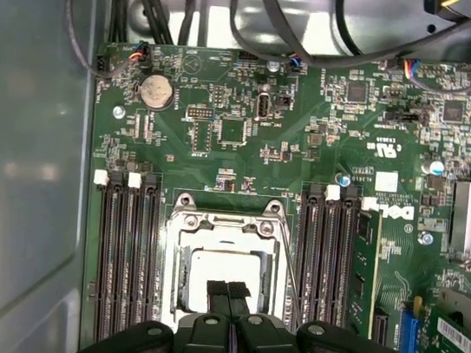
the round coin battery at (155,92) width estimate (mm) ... 20
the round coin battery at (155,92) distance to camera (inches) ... 8.3
